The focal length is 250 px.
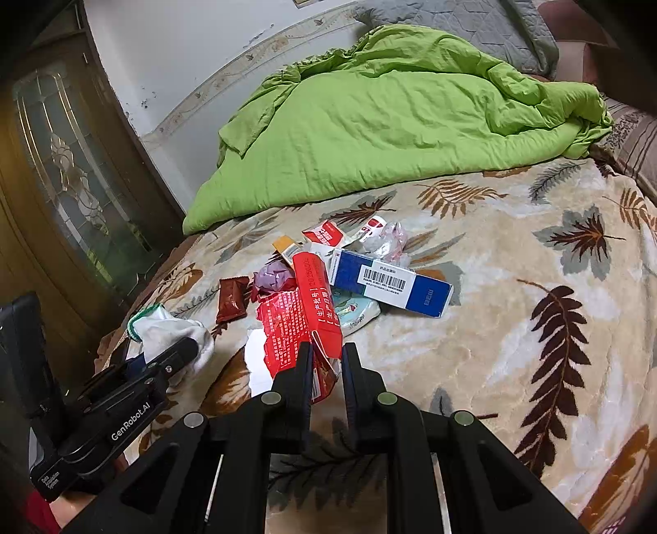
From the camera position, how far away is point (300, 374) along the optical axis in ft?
0.311

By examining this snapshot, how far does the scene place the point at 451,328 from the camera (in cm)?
19.3

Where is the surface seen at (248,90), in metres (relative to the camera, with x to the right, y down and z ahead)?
(-0.296, -0.757, 0.742)

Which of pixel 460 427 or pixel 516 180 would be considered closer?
pixel 460 427

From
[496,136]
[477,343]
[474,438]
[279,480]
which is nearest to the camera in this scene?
[474,438]

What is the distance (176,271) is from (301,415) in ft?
2.077

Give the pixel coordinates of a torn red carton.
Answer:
[302, 316]

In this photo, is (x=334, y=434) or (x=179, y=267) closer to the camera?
(x=334, y=434)

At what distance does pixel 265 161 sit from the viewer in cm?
57.8

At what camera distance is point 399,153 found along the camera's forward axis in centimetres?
46.3

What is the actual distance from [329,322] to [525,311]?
0.173 metres

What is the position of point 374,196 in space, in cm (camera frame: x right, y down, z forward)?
(9.7, -16.7, 45.7)

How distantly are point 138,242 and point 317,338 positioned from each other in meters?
1.155

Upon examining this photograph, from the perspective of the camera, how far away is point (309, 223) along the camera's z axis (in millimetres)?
475

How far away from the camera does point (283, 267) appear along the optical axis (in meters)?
0.327

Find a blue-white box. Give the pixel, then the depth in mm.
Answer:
(390, 284), 211 mm

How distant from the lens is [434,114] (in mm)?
443

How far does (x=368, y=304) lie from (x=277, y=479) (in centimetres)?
16.8

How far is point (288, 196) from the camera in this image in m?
0.560
